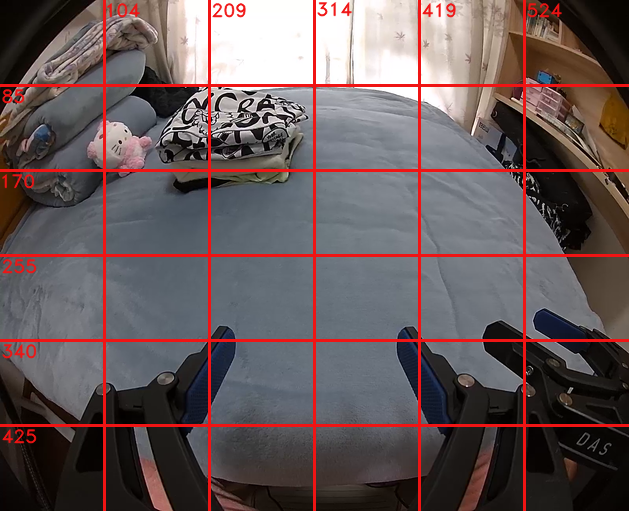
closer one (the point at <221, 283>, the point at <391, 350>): The point at <391, 350>
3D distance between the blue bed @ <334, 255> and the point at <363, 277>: 58 mm
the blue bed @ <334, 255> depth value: 378 mm
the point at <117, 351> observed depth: 250 mm
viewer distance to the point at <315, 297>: 329 mm
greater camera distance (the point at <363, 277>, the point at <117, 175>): The point at <117, 175>
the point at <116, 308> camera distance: 292 mm
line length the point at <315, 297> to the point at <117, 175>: 753 mm
